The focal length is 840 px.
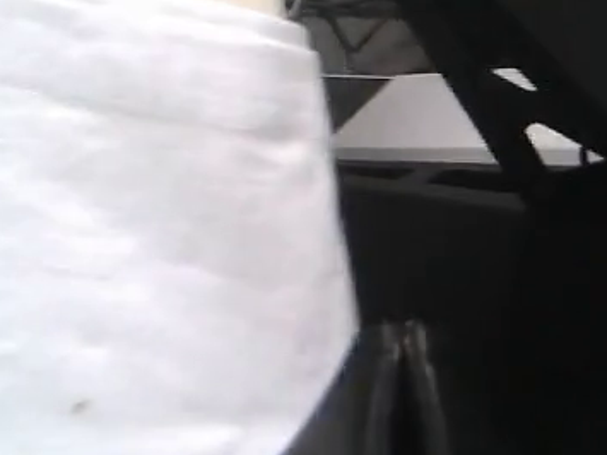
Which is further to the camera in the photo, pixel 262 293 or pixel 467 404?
pixel 262 293

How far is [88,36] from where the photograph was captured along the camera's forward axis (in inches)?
7.59

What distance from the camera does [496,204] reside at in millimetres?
404

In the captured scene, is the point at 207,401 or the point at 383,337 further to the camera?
the point at 207,401

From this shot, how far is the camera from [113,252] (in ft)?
0.635

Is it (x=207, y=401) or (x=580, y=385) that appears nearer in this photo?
(x=207, y=401)

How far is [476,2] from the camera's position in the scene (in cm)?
21.9

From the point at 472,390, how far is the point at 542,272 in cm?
27.5

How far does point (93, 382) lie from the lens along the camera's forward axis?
0.635ft

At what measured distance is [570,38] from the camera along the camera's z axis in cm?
22.4

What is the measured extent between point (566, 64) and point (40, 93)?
0.448ft

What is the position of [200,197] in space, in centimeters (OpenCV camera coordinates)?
(-2.3, -0.7, 19.6)

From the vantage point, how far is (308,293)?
209mm

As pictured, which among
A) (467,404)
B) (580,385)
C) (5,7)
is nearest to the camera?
(467,404)

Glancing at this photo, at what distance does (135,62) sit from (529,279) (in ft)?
0.747

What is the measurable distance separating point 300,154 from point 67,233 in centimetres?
5.5

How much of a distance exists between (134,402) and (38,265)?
0.120 ft

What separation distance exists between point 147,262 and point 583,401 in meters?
0.202

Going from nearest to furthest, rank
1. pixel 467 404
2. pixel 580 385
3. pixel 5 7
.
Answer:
pixel 467 404
pixel 5 7
pixel 580 385

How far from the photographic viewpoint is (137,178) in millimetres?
194

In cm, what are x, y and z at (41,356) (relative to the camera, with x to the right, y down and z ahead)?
(-5.6, 2.7, 19.2)

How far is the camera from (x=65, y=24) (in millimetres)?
192

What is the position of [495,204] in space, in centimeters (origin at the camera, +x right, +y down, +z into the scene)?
(9.4, -1.1, 40.5)
